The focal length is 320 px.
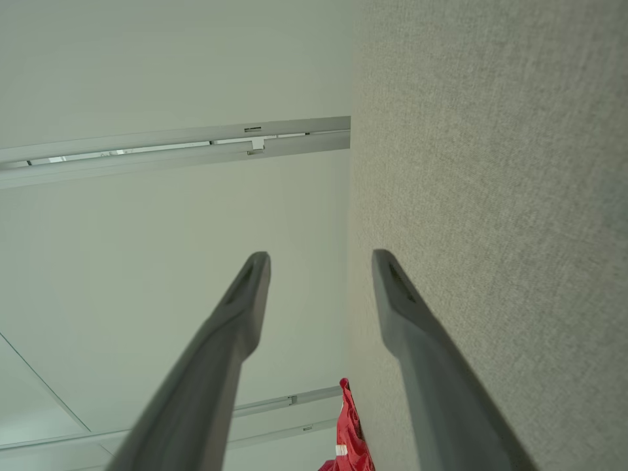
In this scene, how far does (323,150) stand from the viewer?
28.67 inches

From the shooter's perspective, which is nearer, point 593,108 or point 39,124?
point 593,108

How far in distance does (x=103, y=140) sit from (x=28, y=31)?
0.21 m

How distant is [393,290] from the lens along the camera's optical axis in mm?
92

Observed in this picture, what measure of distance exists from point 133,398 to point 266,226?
78.7 centimetres

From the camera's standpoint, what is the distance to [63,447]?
1.13m

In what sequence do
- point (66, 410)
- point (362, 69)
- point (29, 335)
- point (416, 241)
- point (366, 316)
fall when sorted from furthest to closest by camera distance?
point (66, 410)
point (29, 335)
point (366, 316)
point (362, 69)
point (416, 241)

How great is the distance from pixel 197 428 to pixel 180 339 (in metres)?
1.00

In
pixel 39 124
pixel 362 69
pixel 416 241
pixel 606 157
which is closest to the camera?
pixel 606 157

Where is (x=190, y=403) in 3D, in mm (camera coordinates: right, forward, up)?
(-25, 65, -34)

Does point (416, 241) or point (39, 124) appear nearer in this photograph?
point (416, 241)

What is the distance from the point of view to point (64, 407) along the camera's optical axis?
101.3cm

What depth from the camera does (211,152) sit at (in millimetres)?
687

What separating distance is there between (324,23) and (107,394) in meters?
1.22

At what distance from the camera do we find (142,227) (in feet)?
2.43

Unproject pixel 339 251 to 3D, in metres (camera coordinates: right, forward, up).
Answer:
(0.071, 0.894, -0.045)

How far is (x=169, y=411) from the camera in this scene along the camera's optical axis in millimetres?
62

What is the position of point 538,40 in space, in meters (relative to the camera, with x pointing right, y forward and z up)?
(0.086, 0.121, 0.075)

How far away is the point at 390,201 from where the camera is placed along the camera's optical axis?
279mm

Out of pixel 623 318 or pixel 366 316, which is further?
pixel 366 316

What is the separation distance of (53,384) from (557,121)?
1.32m

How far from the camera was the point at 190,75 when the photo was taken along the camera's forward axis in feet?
1.99

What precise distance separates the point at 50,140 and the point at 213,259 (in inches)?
16.52
